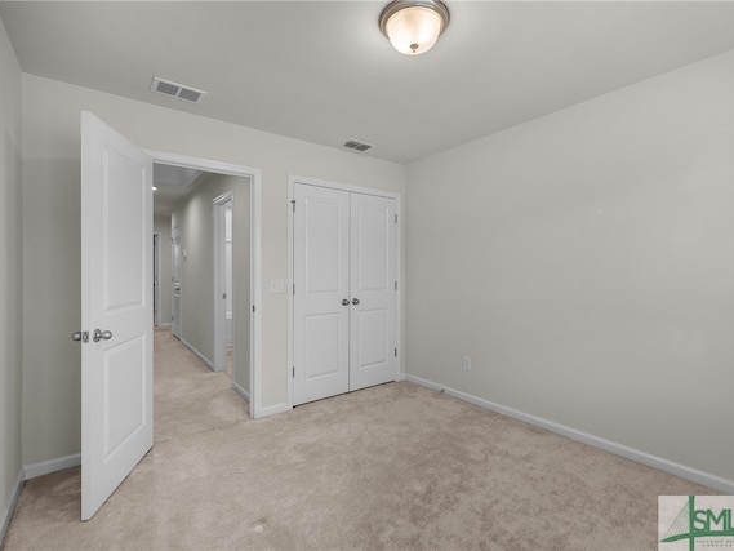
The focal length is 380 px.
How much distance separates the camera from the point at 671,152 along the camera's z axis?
229cm

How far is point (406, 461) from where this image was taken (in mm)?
2488

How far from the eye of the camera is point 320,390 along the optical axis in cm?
370

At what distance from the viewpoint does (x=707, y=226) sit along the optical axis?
2.16 metres

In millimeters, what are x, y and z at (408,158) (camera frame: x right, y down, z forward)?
(440, -1243, 4039)

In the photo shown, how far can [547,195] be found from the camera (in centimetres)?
294

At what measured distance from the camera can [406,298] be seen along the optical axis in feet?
14.2

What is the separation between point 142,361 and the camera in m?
2.54

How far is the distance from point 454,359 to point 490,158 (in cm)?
192

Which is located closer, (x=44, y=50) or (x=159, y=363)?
(x=44, y=50)

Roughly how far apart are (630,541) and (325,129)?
3.28 meters

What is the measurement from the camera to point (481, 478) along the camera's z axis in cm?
227

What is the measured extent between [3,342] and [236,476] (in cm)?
139

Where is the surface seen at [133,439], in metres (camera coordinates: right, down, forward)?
(-1.44, 1.01, 2.42)

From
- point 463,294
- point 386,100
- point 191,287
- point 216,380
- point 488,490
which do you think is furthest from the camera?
point 191,287

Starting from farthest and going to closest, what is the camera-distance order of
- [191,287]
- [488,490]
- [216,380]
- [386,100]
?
1. [191,287]
2. [216,380]
3. [386,100]
4. [488,490]

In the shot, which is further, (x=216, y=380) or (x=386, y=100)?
(x=216, y=380)

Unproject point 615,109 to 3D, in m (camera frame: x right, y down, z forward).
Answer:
(1.67, -1.11, 2.51)

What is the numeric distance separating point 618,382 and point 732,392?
0.58 metres

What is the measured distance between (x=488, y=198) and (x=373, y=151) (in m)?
1.23

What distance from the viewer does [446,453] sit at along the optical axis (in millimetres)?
2583

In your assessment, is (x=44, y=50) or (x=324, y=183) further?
(x=324, y=183)

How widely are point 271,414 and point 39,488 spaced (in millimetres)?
1514
